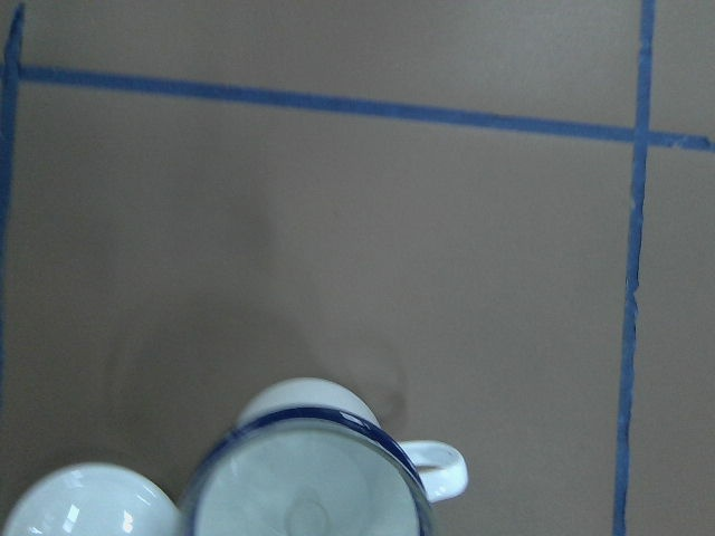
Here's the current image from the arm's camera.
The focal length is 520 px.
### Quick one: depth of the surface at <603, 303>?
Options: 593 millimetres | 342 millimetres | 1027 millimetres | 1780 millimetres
342 millimetres

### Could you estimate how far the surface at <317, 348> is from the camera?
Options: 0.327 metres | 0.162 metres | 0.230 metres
0.327 metres

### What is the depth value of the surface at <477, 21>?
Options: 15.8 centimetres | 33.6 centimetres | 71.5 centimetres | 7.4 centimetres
33.6 centimetres

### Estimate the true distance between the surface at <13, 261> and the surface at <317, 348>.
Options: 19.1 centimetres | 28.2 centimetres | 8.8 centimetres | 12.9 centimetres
19.1 centimetres

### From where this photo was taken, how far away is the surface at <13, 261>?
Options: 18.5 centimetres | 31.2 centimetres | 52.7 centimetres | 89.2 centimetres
31.2 centimetres

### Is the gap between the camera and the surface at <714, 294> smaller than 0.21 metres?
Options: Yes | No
No

